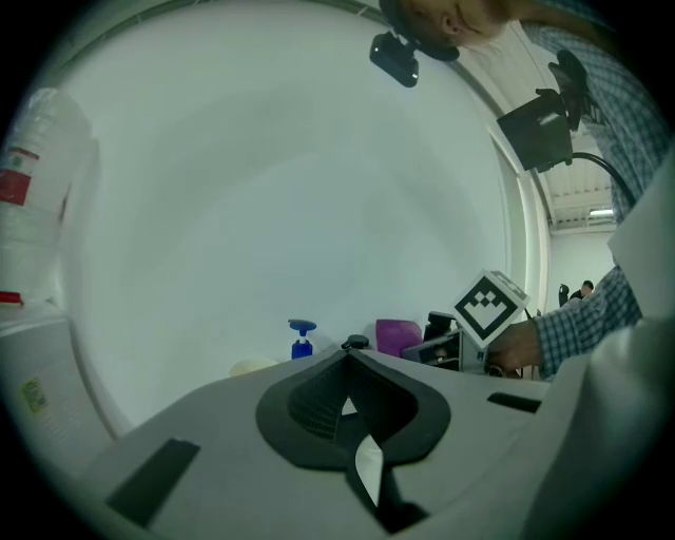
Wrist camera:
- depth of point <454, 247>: 15.0 inches.
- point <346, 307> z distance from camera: 11.0 inches.
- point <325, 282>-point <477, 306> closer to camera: Point <477, 306>.
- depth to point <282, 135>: 9.3 inches.
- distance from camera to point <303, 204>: 10.0 inches.
